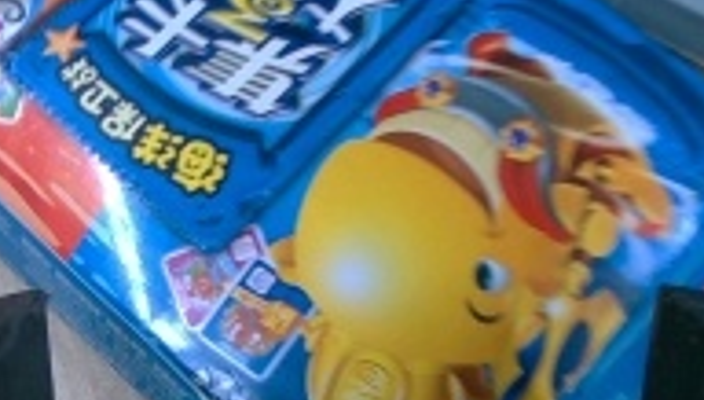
pixel <108, 390> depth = 0.14 metres
distance from camera to pixel <676, 251> = 0.13 metres
camera depth of pixel <691, 75> = 0.13 metres
pixel <544, 211> camera depth = 0.12 metres
pixel <324, 390> depth estimate = 0.11 metres
